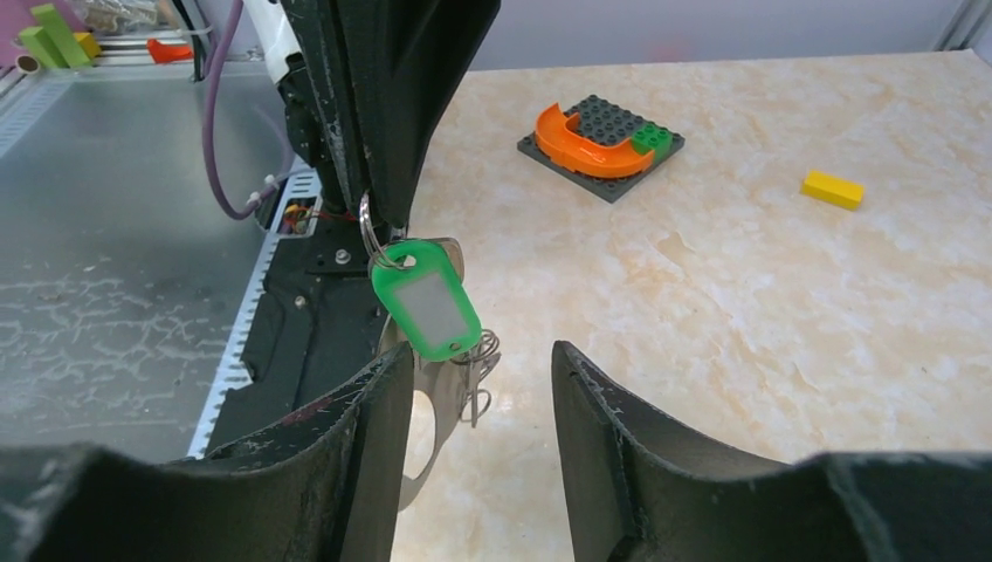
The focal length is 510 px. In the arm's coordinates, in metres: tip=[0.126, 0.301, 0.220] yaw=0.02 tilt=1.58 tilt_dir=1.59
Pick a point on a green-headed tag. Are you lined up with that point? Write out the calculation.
Green-headed tag: pixel (427, 299)
Spot straight below the gripper: (492, 541)
Offset right in the picture: about -0.015 m
Offset up in the picture: about 0.008 m
Picture right, in the arm's axes = (cos(yaw), sin(yaw)) = (cos(0.02), sin(0.02)) = (1.000, 0.020)
Picture up, in the arm's axes = (-sin(yaw), cos(yaw)) = (-0.020, 1.000)
Move = offset right * picture right + offset up * picture up = -0.015 * (1.000, 0.020) + 0.008 * (-0.020, 1.000) = (-0.015, 0.008) m
New position = tip + move = (0.126, 0.301) + (-0.015, 0.008) = (0.111, 0.309) m
Length of the move = sqrt((-0.015)^2 + 0.008^2) = 0.017 m
Lined up (within 0.02 m)? 0.017 < 0.02, so yes
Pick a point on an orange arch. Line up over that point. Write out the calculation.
Orange arch: pixel (597, 151)
Spot straight below the gripper: (492, 541)
Offset right in the picture: about 0.102 m
Offset up in the picture: about 0.343 m
Picture right, in the arm's axes = (cos(yaw), sin(yaw)) = (cos(0.02), sin(0.02)) = (1.000, 0.020)
Picture up, in the arm's axes = (-sin(yaw), cos(yaw)) = (-0.020, 1.000)
Move = offset right * picture right + offset up * picture up = 0.102 * (1.000, 0.020) + 0.343 * (-0.020, 1.000) = (0.095, 0.345) m
New position = tip + move = (0.126, 0.301) + (0.095, 0.345) = (0.221, 0.646) m
Length of the move = sqrt(0.095^2 + 0.345^2) = 0.358 m
Lined up before the move (within 0.02 m)? 0.358 >= 0.02, so no
